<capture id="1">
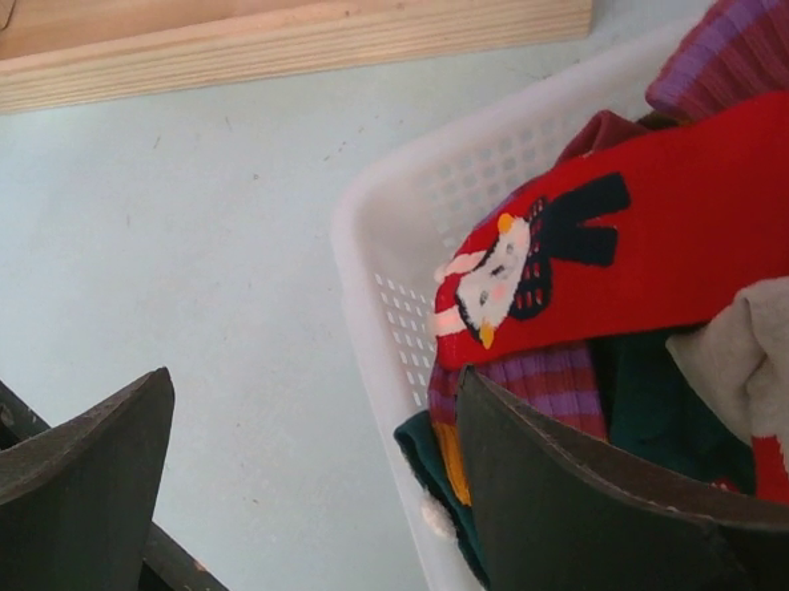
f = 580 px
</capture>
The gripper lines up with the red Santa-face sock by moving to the right.
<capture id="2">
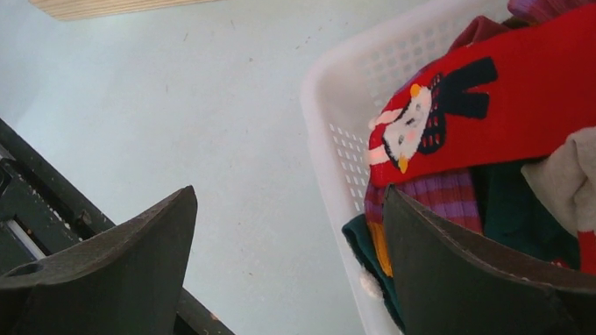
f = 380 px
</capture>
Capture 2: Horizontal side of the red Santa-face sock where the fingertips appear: left
